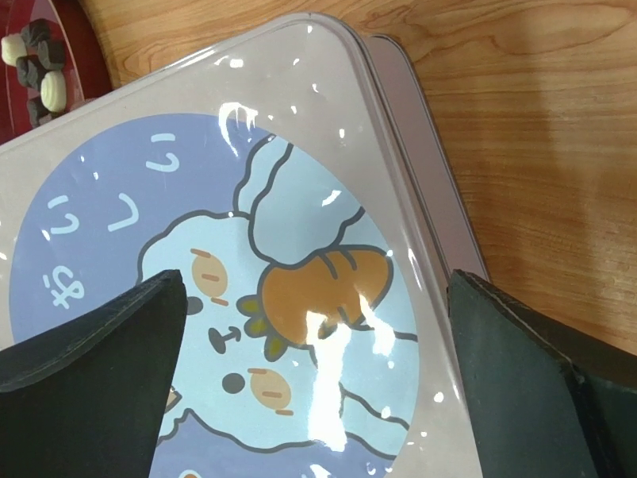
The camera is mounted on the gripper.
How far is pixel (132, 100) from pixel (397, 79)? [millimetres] 96
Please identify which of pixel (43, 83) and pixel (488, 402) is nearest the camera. pixel (488, 402)
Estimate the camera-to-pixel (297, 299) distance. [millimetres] 169
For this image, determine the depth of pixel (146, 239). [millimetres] 190
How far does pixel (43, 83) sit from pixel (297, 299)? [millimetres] 409
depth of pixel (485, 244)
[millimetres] 204
